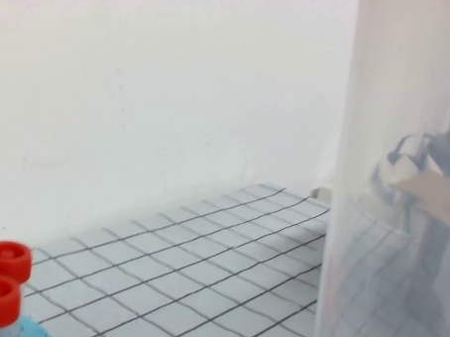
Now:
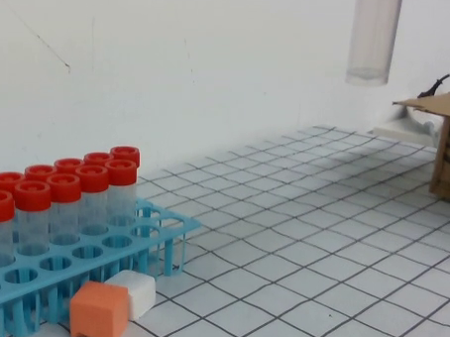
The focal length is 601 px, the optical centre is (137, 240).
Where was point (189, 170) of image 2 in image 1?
[109, 243]
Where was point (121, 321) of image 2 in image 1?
out of view
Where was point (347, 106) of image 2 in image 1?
[297, 168]
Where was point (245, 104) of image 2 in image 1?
[186, 160]
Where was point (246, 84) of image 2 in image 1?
[189, 136]
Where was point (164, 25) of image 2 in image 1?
[92, 51]
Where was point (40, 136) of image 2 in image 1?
out of view
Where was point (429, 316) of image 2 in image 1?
out of view
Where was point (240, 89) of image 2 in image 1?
[182, 142]
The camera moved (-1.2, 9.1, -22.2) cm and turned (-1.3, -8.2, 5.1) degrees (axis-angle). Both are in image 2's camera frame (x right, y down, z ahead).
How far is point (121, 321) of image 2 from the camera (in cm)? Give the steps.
Same point in image 1: out of view, so can't triangulate
Depth ≈ 48.8 cm
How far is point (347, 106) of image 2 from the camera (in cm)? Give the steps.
Same point in image 1: (297, 168)
Lens distortion: small
Without the rotation = (297, 168) rotated by (1.3, 8.2, -5.1) degrees = (386, 132)
Disparity in x = 386 - 347 = 39 px
Pixels from centre = 386 - 137 = 249 px
Depth = (focal length * move right - pixels from centre * move ahead) / disparity = (601 * (-1.2) - 249 * (-22.2)) / 39 = (-721.2 - (-5527.8)) / 39 = 4806.6 / 39 = 123.2 cm
